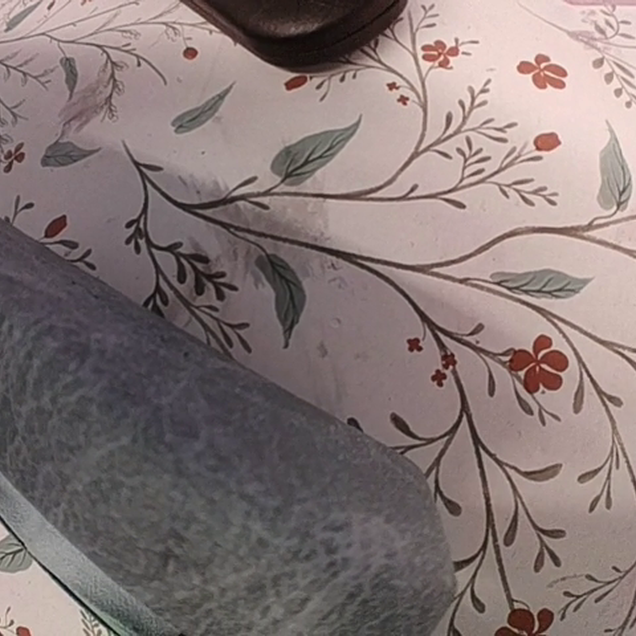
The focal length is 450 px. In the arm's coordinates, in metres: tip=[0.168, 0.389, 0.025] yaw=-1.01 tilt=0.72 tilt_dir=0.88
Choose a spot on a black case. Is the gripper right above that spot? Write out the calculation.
Black case: at (294, 33)
Spot straight below the gripper: (295, 529)
Error right in the image ≈ 0.012 m
Error up in the image ≈ 0.133 m
Image right, in the arm's axes = (cos(yaw), sin(yaw)) = (cos(-1.01), sin(-1.01)) = (0.532, -0.847)
Image up, in the arm's axes = (-sin(yaw), cos(yaw)) = (0.847, 0.532)
Move = error right × image right + error up × image up = 0.012 × (0.532, -0.847) + 0.133 × (0.847, 0.532) = (0.119, 0.061) m
Target = tip + move = (0.168, 0.389) + (0.119, 0.061) = (0.287, 0.450) m
Distance to move = √(0.119² + 0.061²) = 0.134 m
Lined up (within 0.02 m)? 0.134 ≥ 0.02, so no
